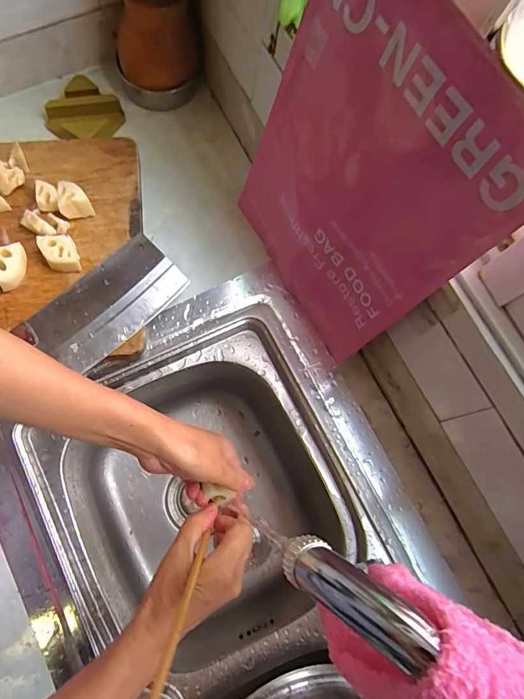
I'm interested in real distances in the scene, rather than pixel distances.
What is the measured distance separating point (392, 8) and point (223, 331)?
13.04 inches

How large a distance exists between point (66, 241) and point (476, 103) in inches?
16.37

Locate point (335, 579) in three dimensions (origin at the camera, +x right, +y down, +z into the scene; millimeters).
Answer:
(32, 105, 180)

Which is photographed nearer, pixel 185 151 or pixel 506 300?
pixel 506 300

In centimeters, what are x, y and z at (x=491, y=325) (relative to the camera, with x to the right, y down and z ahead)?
(19.5, -1.7, 39.2)

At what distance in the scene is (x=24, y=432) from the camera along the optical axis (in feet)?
1.509

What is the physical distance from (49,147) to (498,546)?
2.372 feet

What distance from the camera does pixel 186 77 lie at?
1.972 ft

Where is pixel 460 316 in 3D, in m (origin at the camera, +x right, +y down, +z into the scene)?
(0.166, -0.025, 0.384)

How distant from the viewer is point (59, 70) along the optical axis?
607 millimetres

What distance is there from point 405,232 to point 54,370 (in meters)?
0.327

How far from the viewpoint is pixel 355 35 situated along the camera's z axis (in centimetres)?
37.2

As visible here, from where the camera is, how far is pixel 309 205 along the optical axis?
1.574 feet

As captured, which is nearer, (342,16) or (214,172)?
(342,16)

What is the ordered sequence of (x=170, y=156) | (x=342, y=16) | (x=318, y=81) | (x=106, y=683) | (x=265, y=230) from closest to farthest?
1. (x=106, y=683)
2. (x=342, y=16)
3. (x=318, y=81)
4. (x=265, y=230)
5. (x=170, y=156)

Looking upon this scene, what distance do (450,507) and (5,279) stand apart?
0.588 meters

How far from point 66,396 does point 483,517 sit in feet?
1.426

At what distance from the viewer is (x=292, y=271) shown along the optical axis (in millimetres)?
546

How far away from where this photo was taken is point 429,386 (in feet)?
1.497

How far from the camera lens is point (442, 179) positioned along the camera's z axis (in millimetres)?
355

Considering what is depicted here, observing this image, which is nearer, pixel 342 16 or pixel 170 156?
pixel 342 16

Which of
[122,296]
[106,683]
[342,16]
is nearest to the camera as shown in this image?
[106,683]

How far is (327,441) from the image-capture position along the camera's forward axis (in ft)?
1.667
